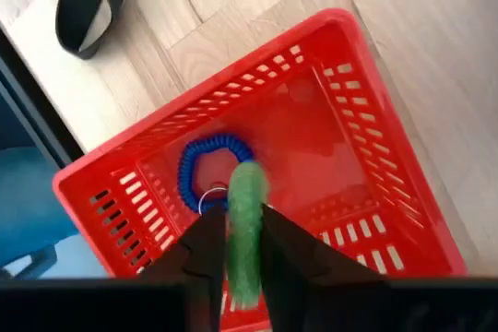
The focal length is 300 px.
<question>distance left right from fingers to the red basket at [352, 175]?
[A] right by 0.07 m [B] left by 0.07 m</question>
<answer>[A]</answer>
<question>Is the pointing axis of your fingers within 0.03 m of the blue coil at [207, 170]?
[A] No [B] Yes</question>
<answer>[B]</answer>
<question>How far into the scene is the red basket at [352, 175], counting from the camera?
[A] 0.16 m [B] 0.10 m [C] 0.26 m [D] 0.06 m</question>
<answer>[A]</answer>
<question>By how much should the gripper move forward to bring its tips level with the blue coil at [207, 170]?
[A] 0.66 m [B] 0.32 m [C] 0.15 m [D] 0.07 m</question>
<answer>[D]</answer>
